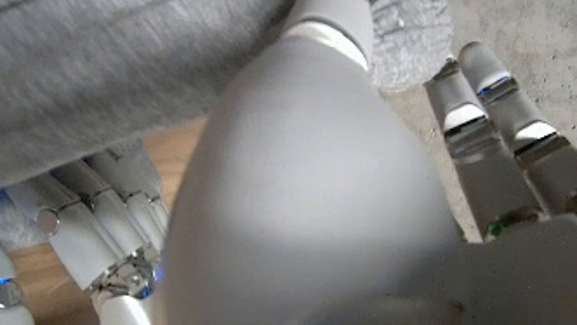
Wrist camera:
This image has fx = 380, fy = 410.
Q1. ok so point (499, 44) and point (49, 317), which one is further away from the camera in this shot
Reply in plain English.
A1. Seen from the camera, of point (499, 44) and point (49, 317) the further one is point (499, 44).

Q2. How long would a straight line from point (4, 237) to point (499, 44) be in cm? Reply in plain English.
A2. The segment joining point (4, 237) and point (499, 44) has a length of 69.9 cm.

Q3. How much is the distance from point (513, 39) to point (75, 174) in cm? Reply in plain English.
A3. The distance from point (513, 39) to point (75, 174) is 67.1 cm.

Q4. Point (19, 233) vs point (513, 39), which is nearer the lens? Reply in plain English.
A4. Measured from the camera, the closer of point (19, 233) and point (513, 39) is point (19, 233).

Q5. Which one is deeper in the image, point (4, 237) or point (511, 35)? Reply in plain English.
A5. Given point (511, 35) and point (4, 237), the farther one from the lens is point (511, 35).

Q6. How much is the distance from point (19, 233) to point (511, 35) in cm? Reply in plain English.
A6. Going straight from point (19, 233) to point (511, 35) covers 70.3 cm.

